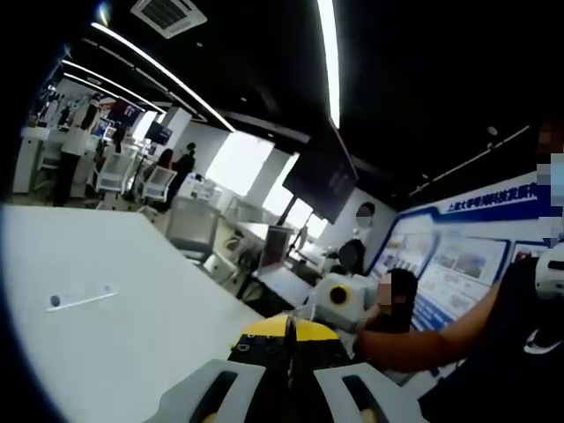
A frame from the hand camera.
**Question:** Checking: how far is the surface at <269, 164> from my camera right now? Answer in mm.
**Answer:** 4893 millimeters.

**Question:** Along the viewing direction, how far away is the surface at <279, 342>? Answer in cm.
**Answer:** 8 centimeters.

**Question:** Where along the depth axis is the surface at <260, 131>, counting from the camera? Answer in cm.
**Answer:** 471 centimeters.

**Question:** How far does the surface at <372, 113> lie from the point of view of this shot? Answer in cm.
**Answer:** 203 centimeters.

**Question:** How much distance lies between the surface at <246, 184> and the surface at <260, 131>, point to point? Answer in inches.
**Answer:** 63 inches.

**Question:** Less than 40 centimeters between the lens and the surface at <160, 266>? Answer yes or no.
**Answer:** No.

